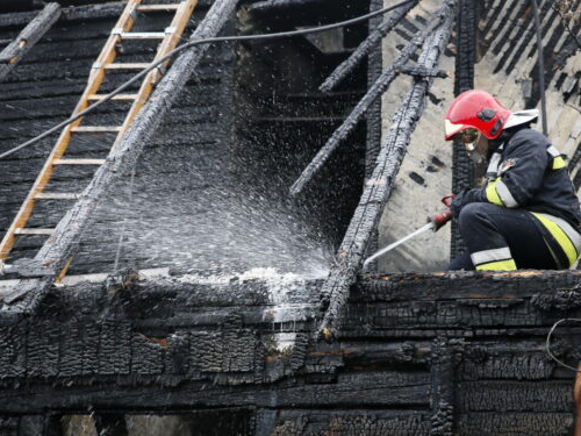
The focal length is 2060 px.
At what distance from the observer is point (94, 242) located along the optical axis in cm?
1897

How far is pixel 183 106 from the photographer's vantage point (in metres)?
19.2

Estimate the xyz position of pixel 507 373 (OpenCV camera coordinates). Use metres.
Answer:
(1.08, 0.78, 10.24)

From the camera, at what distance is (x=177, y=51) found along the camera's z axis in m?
14.3

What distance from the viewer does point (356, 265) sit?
34.9 ft

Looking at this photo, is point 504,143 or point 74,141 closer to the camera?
point 504,143

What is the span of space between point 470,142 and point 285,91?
28.1 ft

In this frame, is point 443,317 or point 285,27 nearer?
point 443,317

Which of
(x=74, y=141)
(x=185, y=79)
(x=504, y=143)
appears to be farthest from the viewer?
(x=74, y=141)

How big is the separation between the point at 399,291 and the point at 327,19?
33.3 feet

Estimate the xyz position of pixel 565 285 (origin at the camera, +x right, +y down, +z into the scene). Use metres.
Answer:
(1.36, 0.33, 10.18)

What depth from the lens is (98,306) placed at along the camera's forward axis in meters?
11.8

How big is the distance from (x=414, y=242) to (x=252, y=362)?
7481mm

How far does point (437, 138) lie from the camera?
18.5 meters

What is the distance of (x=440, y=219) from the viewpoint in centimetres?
1239

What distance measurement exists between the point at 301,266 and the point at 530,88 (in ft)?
11.0

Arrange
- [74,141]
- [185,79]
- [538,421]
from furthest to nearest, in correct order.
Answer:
[74,141]
[185,79]
[538,421]

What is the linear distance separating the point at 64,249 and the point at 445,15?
144 inches

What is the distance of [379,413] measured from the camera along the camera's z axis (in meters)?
10.6

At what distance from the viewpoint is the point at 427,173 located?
18.5 meters

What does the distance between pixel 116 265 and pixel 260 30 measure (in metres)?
3.28

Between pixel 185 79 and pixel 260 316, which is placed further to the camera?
pixel 185 79

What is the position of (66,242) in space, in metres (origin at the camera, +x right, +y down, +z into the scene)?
(-1.33, 0.15, 12.29)
